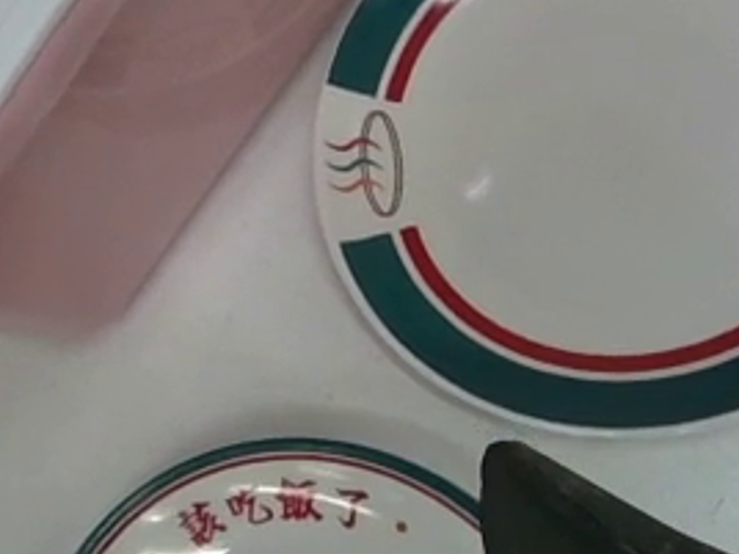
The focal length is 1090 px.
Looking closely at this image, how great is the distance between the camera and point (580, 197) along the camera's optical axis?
0.337 metres

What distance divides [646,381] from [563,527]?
203mm

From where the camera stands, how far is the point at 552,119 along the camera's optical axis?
345 mm

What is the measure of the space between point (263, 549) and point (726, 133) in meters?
0.182

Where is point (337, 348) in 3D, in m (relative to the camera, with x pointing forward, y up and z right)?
(0.346, -0.023, -0.011)

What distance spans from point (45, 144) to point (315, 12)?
12.0cm

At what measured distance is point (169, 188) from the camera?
334mm

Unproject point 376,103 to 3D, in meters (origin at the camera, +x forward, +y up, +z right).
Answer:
(0.356, 0.055, 0.001)

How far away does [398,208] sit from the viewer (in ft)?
1.144

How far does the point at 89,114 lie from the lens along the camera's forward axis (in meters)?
0.267

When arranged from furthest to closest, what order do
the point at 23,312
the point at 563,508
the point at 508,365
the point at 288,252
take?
the point at 288,252 → the point at 508,365 → the point at 23,312 → the point at 563,508

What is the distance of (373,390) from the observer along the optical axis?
34.0 cm

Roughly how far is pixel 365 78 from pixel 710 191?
4.27 inches

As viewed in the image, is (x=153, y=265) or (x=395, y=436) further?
(x=153, y=265)

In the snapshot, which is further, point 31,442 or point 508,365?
point 31,442

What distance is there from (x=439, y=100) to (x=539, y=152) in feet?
0.118

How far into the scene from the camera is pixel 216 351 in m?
0.357

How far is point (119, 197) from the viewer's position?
30.8cm

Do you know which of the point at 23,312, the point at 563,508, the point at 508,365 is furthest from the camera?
the point at 508,365

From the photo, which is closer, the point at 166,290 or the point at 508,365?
the point at 508,365

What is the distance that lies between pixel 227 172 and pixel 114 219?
6.3 centimetres

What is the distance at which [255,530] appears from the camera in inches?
13.08

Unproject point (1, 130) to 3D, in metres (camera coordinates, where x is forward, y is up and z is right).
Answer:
(0.227, 0.032, -0.079)
